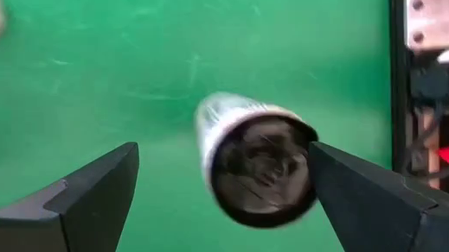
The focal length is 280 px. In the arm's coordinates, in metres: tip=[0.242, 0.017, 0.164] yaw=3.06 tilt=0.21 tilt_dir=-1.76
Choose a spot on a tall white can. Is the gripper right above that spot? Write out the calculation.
Tall white can: pixel (257, 166)
Where the gripper would land: (210, 105)
Error right in the picture: about 0.014 m
Error up in the picture: about -0.008 m
Picture right, in the arm's axes = (cos(yaw), sin(yaw)) = (cos(3.06), sin(3.06)) = (-0.997, 0.082)
Picture up, in the arm's axes = (-sin(yaw), cos(yaw)) = (-0.082, -0.997)
Move = error right * picture right + error up * picture up = 0.014 * (-0.997, 0.082) + (-0.008) * (-0.082, -0.997) = (-0.013, 0.009) m
New position = tip + move = (0.242, 0.017) + (-0.013, 0.009) = (0.229, 0.026) m
Length of the move = sqrt((-0.013)^2 + 0.009^2) = 0.016 m
Lined up (within 0.02 m)? 0.016 < 0.02, so yes
